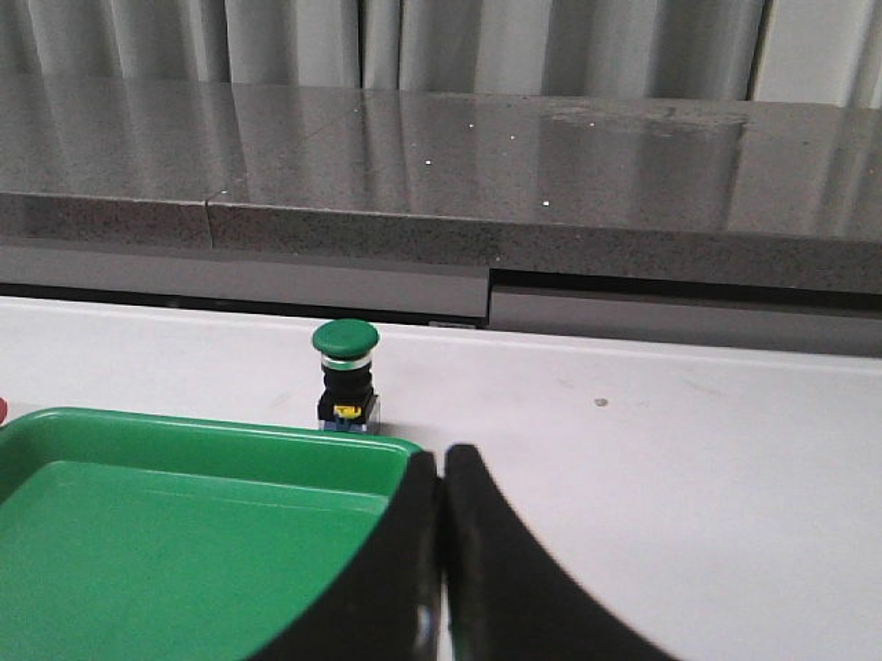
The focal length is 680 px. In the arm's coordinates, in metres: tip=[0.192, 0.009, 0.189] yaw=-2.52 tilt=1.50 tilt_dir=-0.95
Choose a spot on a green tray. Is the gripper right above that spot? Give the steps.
Green tray: pixel (179, 537)
Spot straight below the gripper: below the image
Gap right in the image ≈ -0.134 m
Gap up in the image ≈ 0.177 m
Image right, in the arm's axes = (cos(yaw), sin(yaw)) = (cos(-2.52), sin(-2.52)) = (-0.813, -0.582)
Image up, in the arm's axes = (-sin(yaw), cos(yaw)) = (0.582, -0.813)
Move = gap right * image right + gap up * image up = -0.134 * (-0.813, -0.582) + 0.177 * (0.582, -0.813) = (0.212, -0.066) m
Target = tip + move = (0.192, 0.009) + (0.212, -0.066) = (0.404, -0.057) m
Length of the move = sqrt(0.212^2 + (-0.066)^2) = 0.222 m
Lined up (within 0.02 m)? 0.222 >= 0.02, so no
